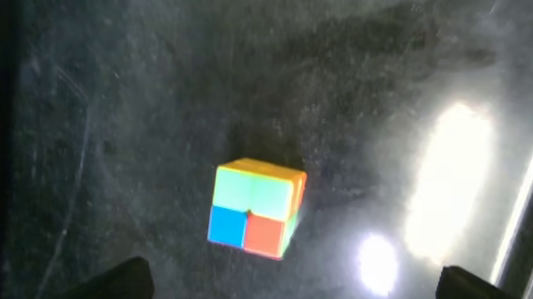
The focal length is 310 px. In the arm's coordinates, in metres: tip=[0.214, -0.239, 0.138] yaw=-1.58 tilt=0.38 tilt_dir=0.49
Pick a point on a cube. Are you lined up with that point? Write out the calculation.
Cube: pixel (255, 208)
Where the gripper would land: (336, 181)
Offset right in the picture ~ -0.048 m
Offset up in the picture ~ -0.011 m
Picture right, in the arm's axes = (cos(yaw), sin(yaw)) = (cos(-1.58), sin(-1.58)) = (-0.009, -1.000)
Picture up, in the arm's axes = (-sin(yaw), cos(yaw)) = (1.000, -0.009)
Move = offset right * picture right + offset up * picture up = -0.048 * (-0.009, -1.000) + (-0.011) * (1.000, -0.009) = (-0.011, 0.048) m
Target = tip + move = (0.214, -0.239) + (-0.011, 0.048) = (0.203, -0.191) m
Distance to move = sqrt((-0.011)**2 + 0.048**2) = 0.049 m
Lined up (within 0.02 m)? 0.049 >= 0.02, so no
